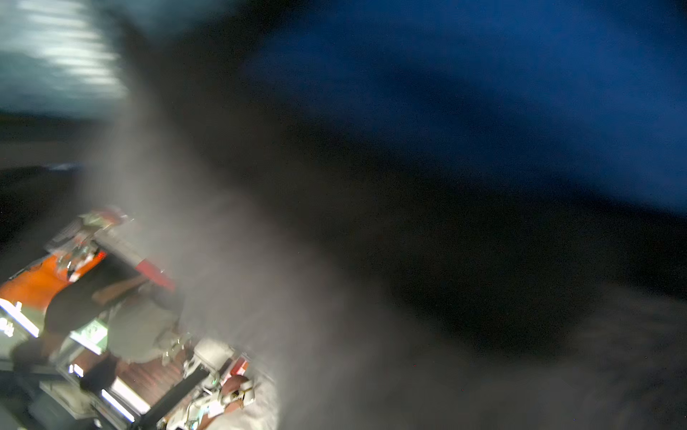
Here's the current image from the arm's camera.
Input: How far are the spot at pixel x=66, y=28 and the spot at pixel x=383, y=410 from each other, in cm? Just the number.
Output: 10.9
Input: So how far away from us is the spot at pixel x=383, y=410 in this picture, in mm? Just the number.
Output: 53
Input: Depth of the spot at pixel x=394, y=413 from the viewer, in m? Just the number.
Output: 0.052
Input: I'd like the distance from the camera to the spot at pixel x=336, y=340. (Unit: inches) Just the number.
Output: 2.3
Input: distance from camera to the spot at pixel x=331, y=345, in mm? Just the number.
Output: 59
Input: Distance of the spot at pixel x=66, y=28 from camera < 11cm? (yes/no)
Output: yes
